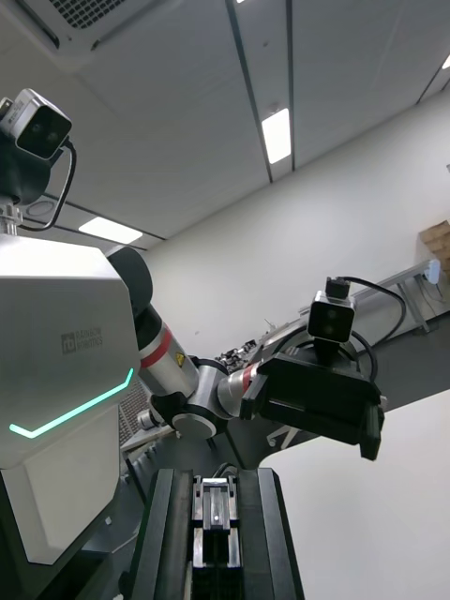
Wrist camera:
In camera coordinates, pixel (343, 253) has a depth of 5.3 m.
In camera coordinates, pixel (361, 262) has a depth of 5.3 m.
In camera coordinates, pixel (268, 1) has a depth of 2.3 m.
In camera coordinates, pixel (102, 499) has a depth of 0.3 m.
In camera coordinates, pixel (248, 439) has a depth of 3.9 m.
